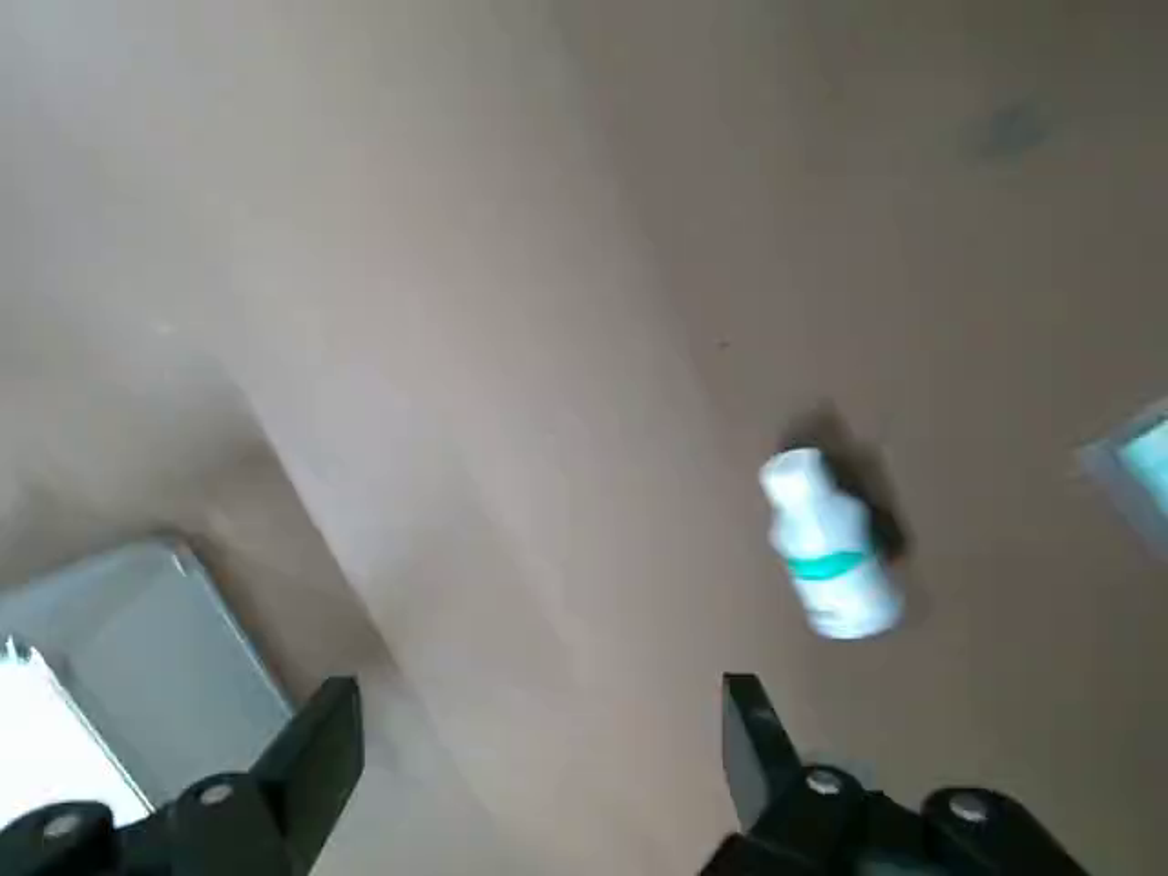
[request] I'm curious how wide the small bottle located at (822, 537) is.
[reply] 44 mm.
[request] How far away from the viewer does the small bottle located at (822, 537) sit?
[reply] 356 mm.
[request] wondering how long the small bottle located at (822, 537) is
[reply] 105 mm.
